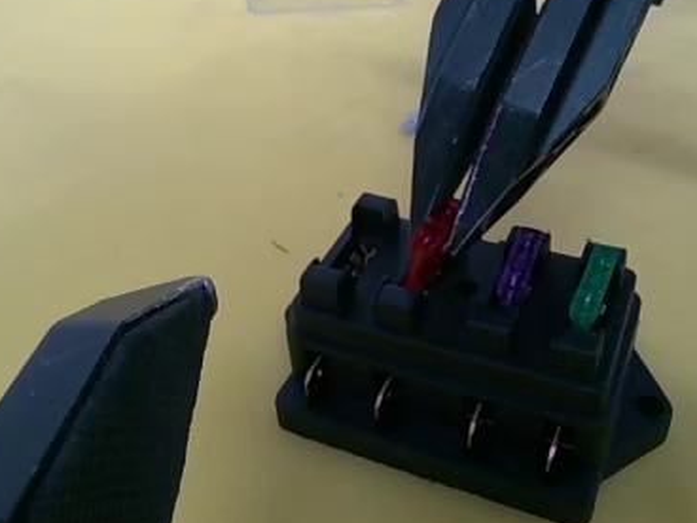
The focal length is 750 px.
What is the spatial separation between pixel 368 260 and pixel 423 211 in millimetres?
15

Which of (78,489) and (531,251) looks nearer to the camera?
(78,489)

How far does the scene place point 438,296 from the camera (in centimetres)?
14.3

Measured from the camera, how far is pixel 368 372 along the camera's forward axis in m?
0.147

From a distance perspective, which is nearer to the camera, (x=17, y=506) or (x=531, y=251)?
(x=17, y=506)

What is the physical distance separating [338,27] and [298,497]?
222 millimetres

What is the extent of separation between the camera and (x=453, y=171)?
14.2cm

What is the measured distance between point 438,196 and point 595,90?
0.115ft

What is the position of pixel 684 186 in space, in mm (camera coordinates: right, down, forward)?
(97, -22, 207)

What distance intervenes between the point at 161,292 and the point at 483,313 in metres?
0.063

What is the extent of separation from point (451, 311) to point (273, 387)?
0.046 m

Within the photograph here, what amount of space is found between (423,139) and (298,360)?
0.168ft

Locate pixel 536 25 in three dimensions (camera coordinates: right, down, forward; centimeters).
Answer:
(3.4, -4.3, 13.1)

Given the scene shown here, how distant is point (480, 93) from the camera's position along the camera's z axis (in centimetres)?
13.6

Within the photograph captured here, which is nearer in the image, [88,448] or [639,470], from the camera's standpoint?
[88,448]

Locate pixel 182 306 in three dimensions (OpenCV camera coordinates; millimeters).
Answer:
(-20, 5, 94)

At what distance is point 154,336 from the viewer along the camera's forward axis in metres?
0.083

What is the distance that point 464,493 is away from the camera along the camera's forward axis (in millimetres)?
140

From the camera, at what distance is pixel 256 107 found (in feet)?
0.855

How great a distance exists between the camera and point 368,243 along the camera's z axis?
0.151 meters

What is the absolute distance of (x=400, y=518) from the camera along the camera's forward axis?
137 mm
